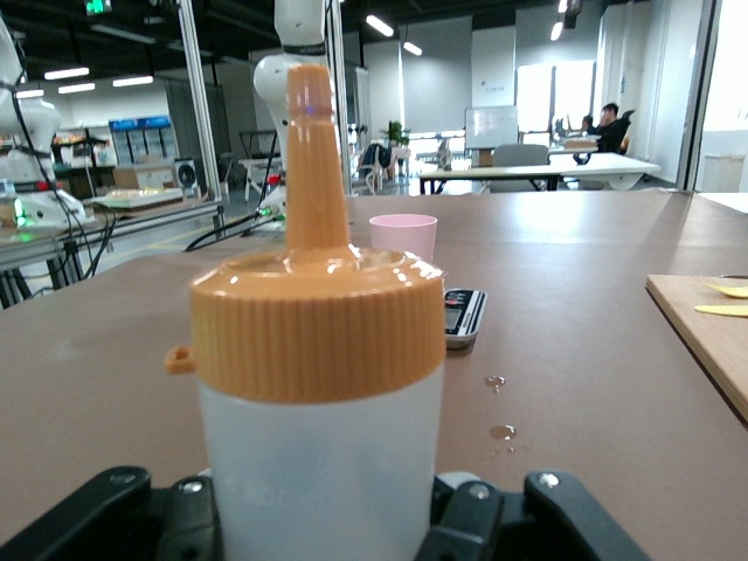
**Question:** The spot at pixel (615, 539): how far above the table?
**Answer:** 13.5 centimeters

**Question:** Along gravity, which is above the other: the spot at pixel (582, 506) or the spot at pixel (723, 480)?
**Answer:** the spot at pixel (582, 506)

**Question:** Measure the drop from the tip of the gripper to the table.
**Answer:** 10.2 centimeters

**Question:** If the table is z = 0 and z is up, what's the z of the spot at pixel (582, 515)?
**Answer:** 13.4 centimeters

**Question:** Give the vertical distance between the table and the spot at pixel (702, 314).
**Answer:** 1.5 centimeters

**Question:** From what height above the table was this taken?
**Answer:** 20.8 centimeters

